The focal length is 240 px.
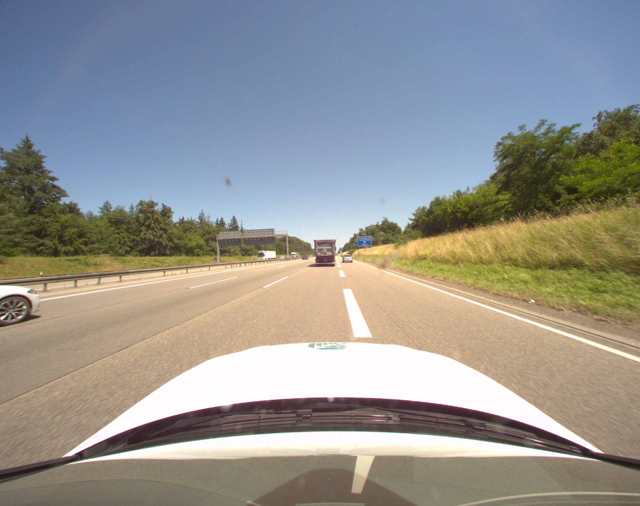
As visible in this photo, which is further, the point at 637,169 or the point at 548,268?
the point at 637,169

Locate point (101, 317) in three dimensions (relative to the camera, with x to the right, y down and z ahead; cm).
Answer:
(-580, 169, 622)

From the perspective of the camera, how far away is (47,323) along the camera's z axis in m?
5.75

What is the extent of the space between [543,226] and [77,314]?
16.9m

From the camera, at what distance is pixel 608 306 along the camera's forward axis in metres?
5.19

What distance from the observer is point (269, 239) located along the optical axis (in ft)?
236

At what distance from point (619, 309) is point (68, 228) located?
7387 cm

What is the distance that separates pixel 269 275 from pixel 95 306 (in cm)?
1097

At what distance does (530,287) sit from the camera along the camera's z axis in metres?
7.53

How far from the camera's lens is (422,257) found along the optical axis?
68.2 feet

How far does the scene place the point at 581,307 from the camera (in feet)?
18.2

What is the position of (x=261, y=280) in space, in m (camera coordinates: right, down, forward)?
(-3.89, 1.76, 14.79)

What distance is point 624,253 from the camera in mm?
6255

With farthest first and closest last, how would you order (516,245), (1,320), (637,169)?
1. (637,169)
2. (516,245)
3. (1,320)

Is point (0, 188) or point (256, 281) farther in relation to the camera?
point (0, 188)

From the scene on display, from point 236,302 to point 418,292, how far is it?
6716 millimetres

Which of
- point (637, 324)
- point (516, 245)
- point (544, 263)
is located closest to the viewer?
point (637, 324)

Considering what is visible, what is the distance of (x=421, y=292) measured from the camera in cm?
926

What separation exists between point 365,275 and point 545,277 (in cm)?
1002

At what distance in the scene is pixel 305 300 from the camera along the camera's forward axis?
7.97 meters

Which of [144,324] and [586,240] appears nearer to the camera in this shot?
[144,324]

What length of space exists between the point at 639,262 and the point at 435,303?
15.9 ft

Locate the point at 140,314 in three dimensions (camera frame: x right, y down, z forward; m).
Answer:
(-5.05, 1.70, 6.57)
